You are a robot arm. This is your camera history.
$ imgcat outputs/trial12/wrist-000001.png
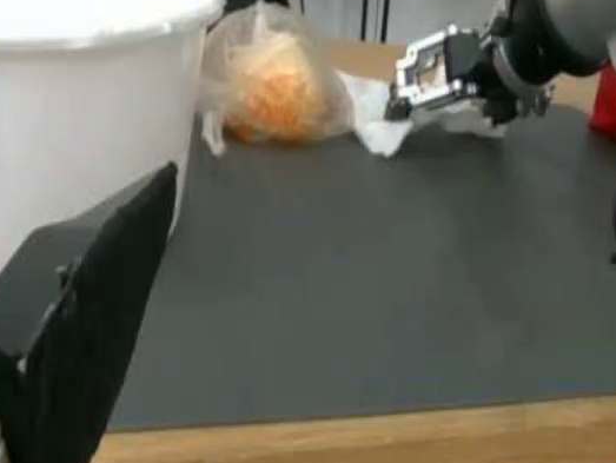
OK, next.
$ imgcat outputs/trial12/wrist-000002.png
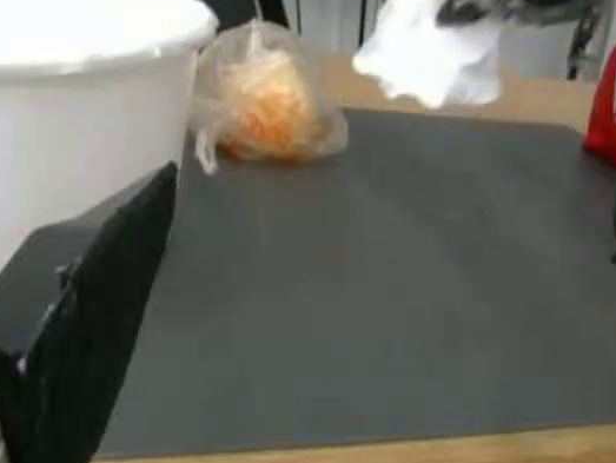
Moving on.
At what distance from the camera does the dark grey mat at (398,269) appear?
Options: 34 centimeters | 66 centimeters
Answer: 34 centimeters
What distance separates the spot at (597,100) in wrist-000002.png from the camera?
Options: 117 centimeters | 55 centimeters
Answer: 55 centimeters
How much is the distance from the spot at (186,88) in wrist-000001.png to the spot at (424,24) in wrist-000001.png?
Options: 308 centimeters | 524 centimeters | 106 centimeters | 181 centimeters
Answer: 308 centimeters
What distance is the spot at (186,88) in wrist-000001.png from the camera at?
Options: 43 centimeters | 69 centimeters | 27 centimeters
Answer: 27 centimeters
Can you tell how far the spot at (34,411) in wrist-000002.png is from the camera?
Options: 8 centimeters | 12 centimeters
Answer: 8 centimeters
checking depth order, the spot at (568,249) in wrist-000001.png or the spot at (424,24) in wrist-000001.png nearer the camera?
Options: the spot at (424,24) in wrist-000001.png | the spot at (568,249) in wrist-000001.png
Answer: the spot at (568,249) in wrist-000001.png
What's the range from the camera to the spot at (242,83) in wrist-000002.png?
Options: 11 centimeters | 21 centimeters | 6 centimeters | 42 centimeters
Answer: 42 centimeters
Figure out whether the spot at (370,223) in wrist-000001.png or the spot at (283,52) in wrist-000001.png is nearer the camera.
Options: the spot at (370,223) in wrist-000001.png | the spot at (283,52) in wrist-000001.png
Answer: the spot at (370,223) in wrist-000001.png
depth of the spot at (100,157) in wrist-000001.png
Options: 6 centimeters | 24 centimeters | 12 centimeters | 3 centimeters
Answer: 24 centimeters
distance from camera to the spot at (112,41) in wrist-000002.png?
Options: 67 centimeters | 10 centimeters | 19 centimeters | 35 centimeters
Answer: 35 centimeters
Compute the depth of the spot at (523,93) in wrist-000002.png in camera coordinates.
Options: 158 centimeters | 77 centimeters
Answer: 77 centimeters
